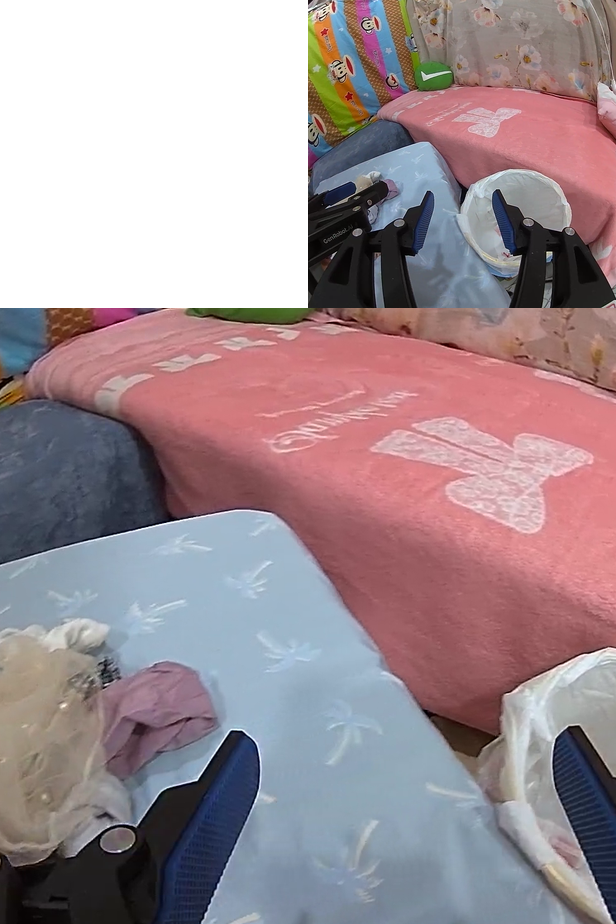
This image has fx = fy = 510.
How far is the pink blanket at pixel (562, 558) from where the picture was taken? Report lengths in mm.
415 millimetres
Estimate how far from the lens the point at (71, 397) is. Report lengths in mm.
802 millimetres
How much distance separates the camera from the point at (226, 569)? Report lengths in mm.
459 millimetres
Where along the depth axis is the point at (550, 561), counting from the camera? Report lengths in mm.
414 millimetres
Which is the more faraway one, the point at (480, 819) or the point at (317, 318)?
the point at (317, 318)
Which has the larger depth value, the point at (234, 816) or the point at (602, 506)?
the point at (602, 506)
I want to know how far the point at (480, 819) is from the pink blanket at pixel (562, 558). Report lengths in mm.
256 millimetres
